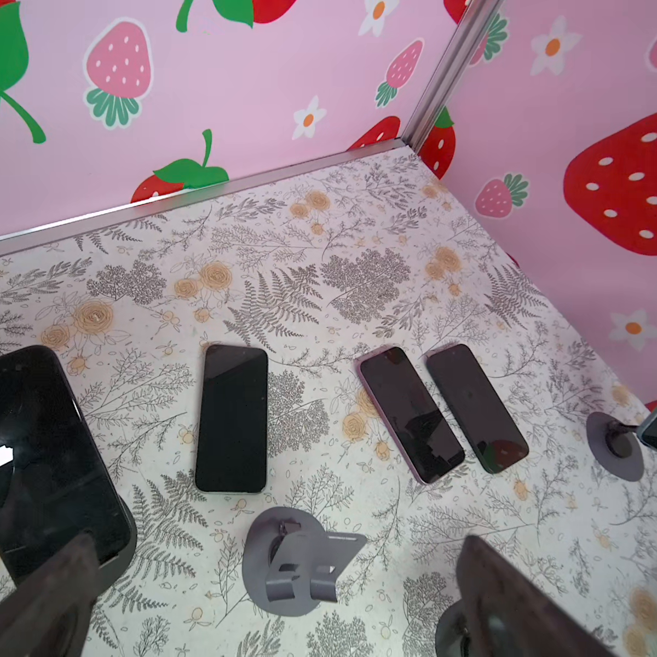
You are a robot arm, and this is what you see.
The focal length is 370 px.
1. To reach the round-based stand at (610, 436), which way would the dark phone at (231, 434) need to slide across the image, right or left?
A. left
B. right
B
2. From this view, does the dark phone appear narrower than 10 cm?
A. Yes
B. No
A
